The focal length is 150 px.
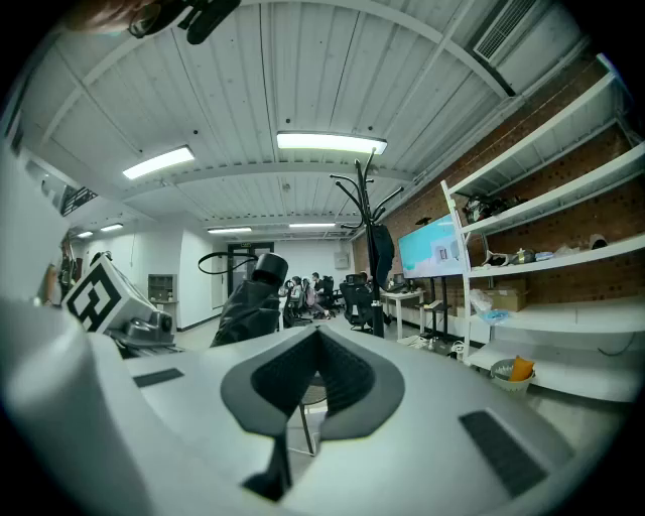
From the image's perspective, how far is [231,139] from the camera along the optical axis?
4.802 feet

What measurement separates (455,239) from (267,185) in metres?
2.958

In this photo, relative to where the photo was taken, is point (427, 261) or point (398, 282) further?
point (398, 282)

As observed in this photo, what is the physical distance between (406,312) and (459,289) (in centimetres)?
128.5

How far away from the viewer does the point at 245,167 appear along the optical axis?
75.51 inches

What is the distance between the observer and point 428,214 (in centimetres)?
218.2

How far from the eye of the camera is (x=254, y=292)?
6.14 inches

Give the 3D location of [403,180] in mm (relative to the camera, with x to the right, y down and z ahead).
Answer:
(1426, -1283, 2360)

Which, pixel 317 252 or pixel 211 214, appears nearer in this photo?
pixel 211 214

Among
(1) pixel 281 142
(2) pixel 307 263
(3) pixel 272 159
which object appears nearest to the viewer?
(1) pixel 281 142

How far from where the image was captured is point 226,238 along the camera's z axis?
469.4 cm

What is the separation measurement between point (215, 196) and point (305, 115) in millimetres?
2328

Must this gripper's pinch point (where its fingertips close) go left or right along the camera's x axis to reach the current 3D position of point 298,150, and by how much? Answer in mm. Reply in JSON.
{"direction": "left", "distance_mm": 326}

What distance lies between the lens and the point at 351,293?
7.506ft

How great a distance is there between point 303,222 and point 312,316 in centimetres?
260.9

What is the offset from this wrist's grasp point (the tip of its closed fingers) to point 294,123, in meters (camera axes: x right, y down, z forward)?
(-0.317, -1.554, 1.320)

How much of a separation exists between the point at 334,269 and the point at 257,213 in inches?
112.12

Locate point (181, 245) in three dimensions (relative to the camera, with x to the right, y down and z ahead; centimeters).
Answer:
(-307.8, -17.4, 262.0)

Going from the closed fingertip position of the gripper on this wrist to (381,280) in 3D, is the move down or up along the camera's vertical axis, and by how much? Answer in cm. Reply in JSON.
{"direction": "down", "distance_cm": 6.5}

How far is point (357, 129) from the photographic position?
5.126 ft

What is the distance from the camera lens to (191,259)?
300.1cm

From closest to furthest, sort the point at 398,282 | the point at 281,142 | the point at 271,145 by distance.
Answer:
1. the point at 281,142
2. the point at 271,145
3. the point at 398,282

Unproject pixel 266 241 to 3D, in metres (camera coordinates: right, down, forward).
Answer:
(-1.876, -0.402, 4.889)

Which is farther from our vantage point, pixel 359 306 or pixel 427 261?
pixel 359 306

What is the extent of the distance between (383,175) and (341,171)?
745 mm

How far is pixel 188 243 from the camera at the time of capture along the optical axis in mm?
2881

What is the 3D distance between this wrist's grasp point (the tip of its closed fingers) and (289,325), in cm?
260.5
